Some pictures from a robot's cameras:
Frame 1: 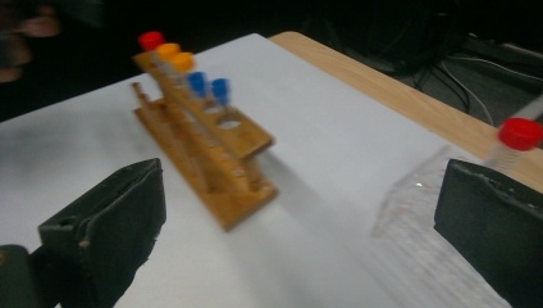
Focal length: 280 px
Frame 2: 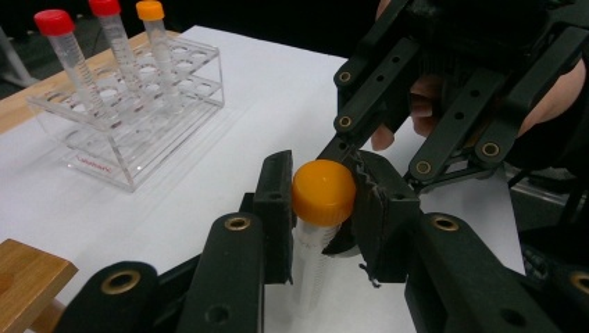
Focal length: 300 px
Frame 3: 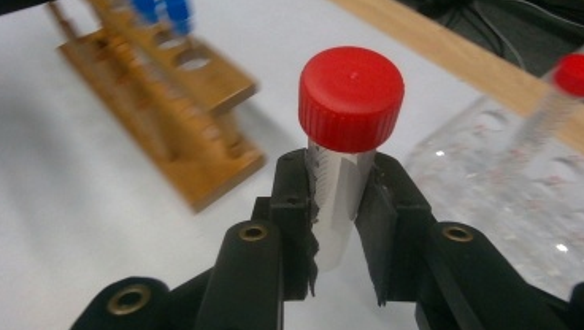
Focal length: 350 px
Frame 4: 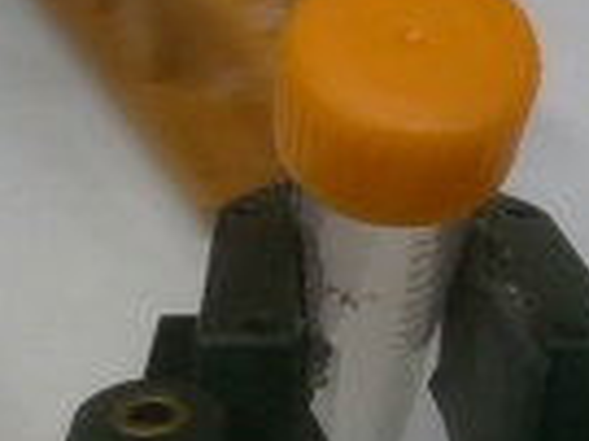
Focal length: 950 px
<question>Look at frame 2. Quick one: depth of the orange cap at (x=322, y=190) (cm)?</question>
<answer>9.2 centimeters</answer>
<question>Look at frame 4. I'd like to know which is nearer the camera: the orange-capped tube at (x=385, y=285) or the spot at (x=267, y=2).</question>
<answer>The orange-capped tube at (x=385, y=285)</answer>
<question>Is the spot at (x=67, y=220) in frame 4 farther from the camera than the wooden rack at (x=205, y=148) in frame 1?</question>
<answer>No</answer>
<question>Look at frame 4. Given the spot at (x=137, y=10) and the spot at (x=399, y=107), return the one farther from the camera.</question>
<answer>The spot at (x=137, y=10)</answer>
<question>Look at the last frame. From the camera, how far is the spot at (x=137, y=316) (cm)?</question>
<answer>22.8 centimeters</answer>
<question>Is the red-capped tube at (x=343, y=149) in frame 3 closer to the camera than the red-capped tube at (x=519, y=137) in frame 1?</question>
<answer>Yes</answer>
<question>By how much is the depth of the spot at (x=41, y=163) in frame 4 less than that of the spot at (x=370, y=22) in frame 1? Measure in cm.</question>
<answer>117.6 centimeters</answer>
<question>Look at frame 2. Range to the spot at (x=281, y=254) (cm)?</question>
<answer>8.0 centimeters</answer>
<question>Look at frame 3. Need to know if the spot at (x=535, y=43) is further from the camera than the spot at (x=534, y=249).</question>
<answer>Yes</answer>
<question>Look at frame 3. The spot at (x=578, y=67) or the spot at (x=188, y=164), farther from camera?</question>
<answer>The spot at (x=188, y=164)</answer>
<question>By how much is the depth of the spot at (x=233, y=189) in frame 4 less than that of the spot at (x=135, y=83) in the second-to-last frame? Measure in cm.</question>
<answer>8.1 centimeters</answer>
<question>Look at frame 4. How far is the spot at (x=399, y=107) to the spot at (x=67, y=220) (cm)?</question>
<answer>19.4 centimeters</answer>
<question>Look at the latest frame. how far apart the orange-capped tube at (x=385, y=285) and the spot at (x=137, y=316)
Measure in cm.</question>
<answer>15.4 centimeters</answer>
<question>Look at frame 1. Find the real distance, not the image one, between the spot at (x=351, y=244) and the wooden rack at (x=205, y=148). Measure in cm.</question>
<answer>19.4 centimeters</answer>
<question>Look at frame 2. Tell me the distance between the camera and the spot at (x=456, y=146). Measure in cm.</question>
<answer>10.9 centimeters</answer>
